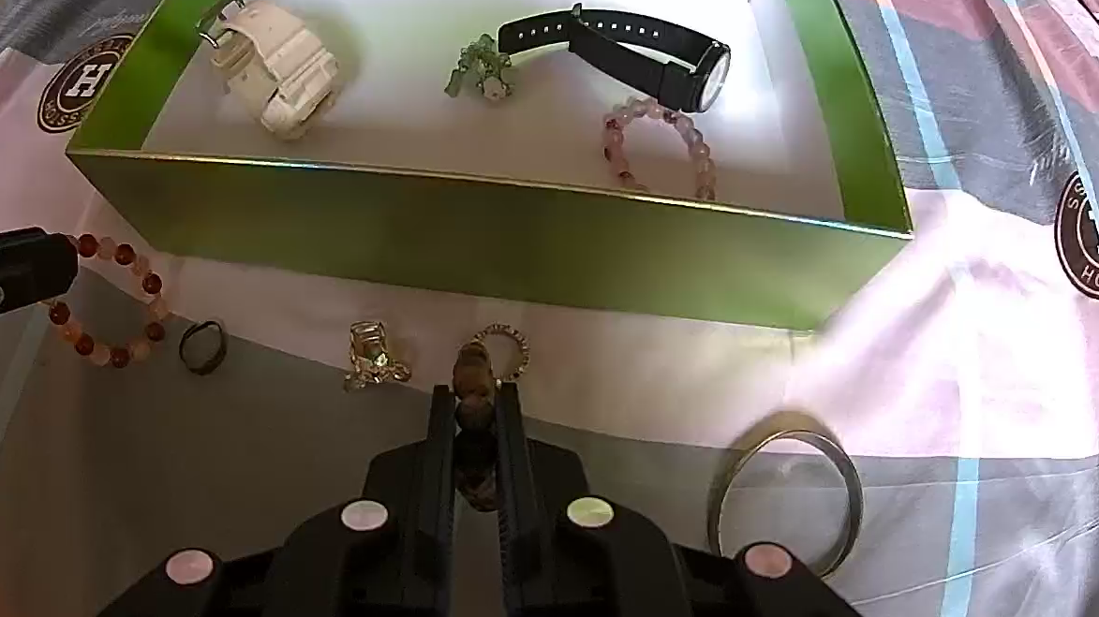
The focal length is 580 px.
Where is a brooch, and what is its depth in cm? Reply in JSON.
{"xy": [373, 353], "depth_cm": 19.9}
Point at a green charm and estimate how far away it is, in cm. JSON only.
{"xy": [480, 79], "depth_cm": 24.9}
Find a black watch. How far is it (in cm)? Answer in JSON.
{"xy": [627, 59], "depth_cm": 23.9}
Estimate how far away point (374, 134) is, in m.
0.249
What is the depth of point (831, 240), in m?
0.140
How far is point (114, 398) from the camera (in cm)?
19.6
